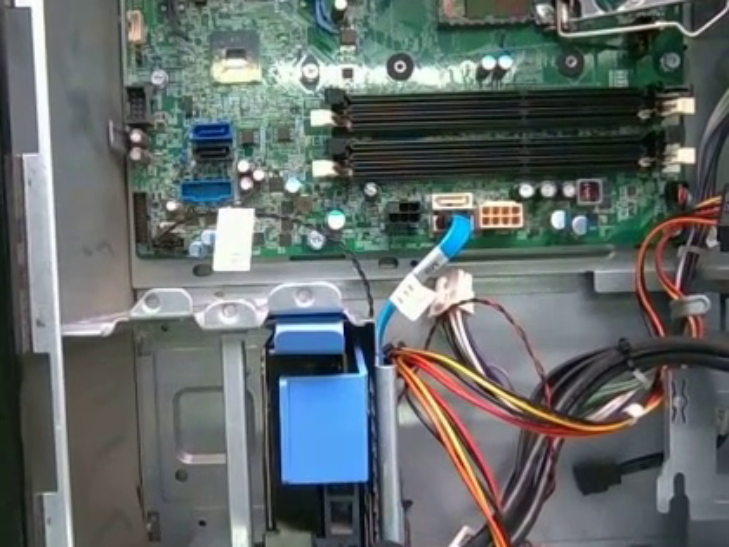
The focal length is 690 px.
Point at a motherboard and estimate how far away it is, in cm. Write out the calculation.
Pixel: (360, 65)
Opposite edges: (125, 70), (683, 70)
Apparent size = 683 - 125 = 558 px
True size ~ 24.4 cm
Distance = focal length * true size / apparent size = 690 * 24.4 / 558 = 30.2 cm
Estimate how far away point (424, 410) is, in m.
0.256
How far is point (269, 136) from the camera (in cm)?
30.0
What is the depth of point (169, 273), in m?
0.312
